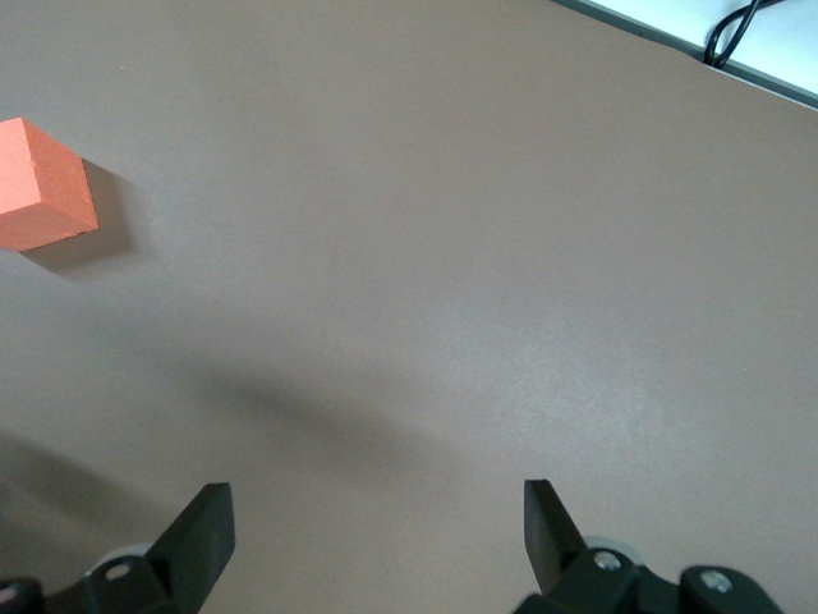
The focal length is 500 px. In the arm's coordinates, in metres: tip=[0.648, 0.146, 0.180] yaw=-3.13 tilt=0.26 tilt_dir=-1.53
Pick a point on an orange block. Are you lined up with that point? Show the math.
Orange block: pixel (46, 207)
Going straight down, the gripper lands at: (397, 431)
Error right in the image: about -0.224 m
Error up in the image: about 0.148 m
Image right, in the arm's axes = (cos(yaw), sin(yaw)) = (cos(-3.13), sin(-3.13)) = (-1.000, -0.012)
Image up, in the arm's axes = (-sin(yaw), cos(yaw)) = (0.012, -1.000)
Move = error right * image right + error up * image up = -0.224 * (-1.000, -0.012) + 0.148 * (0.012, -1.000) = (0.226, -0.145) m
New position = tip + move = (0.648, 0.146) + (0.226, -0.145) = (0.874, 0.001) m
Distance to move = sqrt(0.226^2 + (-0.145)^2) = 0.269 m
Lined up (within 0.02 m)? 0.269 >= 0.02, so no
